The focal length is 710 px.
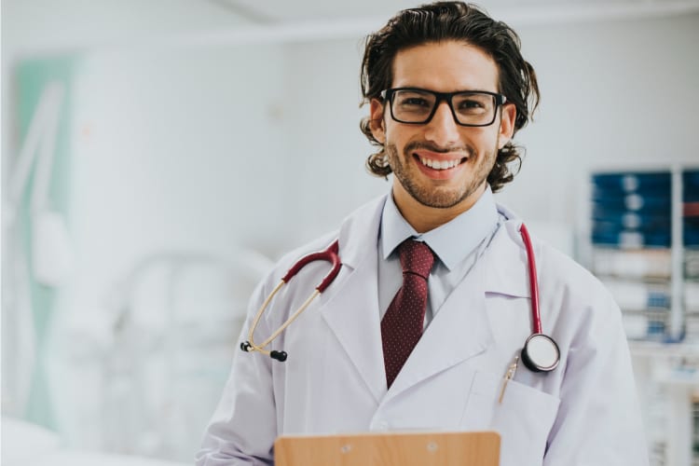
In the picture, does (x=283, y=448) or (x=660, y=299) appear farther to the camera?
(x=660, y=299)

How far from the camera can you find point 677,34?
12.4ft

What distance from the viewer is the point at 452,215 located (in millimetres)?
1066

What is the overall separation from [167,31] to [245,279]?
1.33 m

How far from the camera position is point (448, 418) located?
95 centimetres

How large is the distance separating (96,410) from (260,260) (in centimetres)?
77

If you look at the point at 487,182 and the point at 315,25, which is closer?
the point at 487,182

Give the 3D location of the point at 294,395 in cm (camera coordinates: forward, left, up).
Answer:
(103, 8, -24)

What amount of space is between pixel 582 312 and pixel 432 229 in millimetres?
247

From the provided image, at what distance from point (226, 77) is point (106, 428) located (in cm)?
160

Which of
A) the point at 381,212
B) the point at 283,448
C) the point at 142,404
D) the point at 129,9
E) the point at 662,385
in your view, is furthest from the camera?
the point at 129,9

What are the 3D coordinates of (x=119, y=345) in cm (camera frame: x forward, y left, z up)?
(236, 76, -37)

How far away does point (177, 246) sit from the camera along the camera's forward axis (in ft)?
7.87

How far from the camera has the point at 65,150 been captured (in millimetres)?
2447

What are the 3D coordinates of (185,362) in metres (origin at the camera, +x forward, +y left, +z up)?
(2.43, 0.56, -0.44)

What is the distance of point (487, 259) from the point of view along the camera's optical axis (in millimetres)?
1028

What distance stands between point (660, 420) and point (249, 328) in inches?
83.1

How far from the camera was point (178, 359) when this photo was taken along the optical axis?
2416mm

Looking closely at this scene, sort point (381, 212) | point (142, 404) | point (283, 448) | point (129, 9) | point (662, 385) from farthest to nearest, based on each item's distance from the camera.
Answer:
point (129, 9) > point (142, 404) > point (662, 385) > point (381, 212) > point (283, 448)

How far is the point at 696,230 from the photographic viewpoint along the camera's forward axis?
10.4 ft

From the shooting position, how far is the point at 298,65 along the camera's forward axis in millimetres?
3221

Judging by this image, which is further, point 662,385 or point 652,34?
point 652,34

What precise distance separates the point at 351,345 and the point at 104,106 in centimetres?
198
